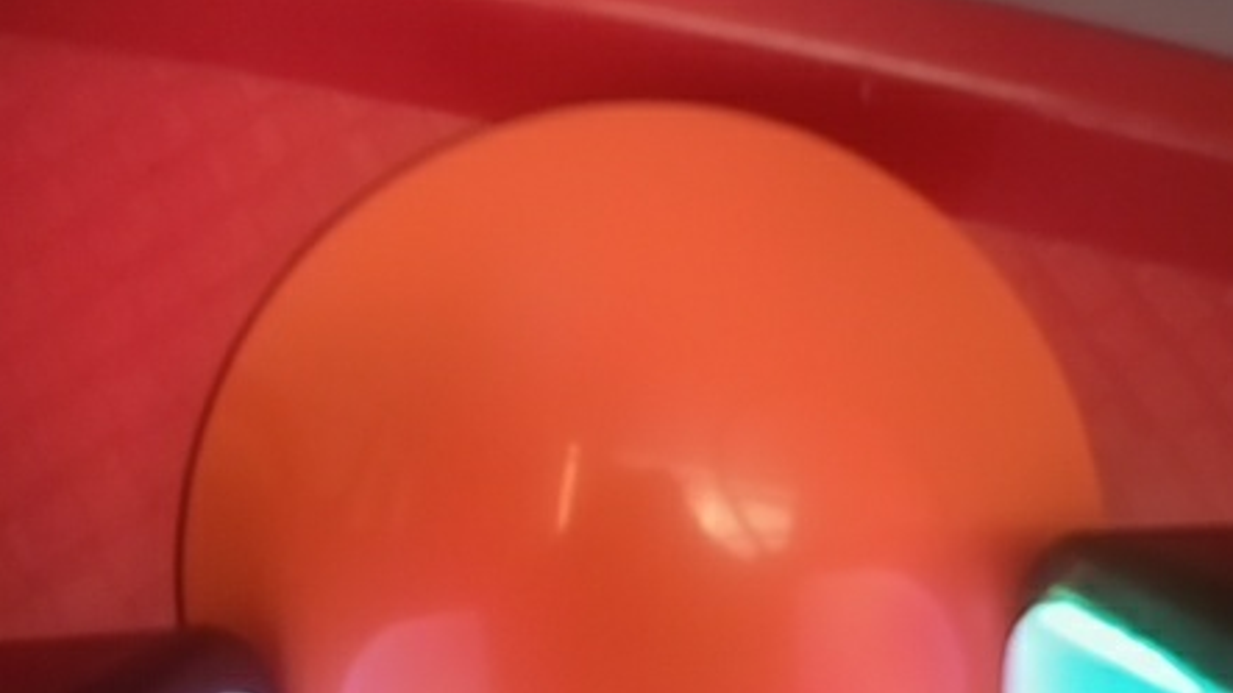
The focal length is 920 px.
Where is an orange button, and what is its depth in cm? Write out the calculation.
Location: (638, 480)
Opposite edges: (185, 553), (1025, 553)
Apparent span = 1025 - 185 = 840 px
Actual span ~ 6.4 cm
Depth = focal length * actual span / apparent span = 920 * 6.4 / 840 = 7.0 cm
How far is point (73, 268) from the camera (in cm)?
10.2
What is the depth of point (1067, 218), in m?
0.106
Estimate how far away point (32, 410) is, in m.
0.099
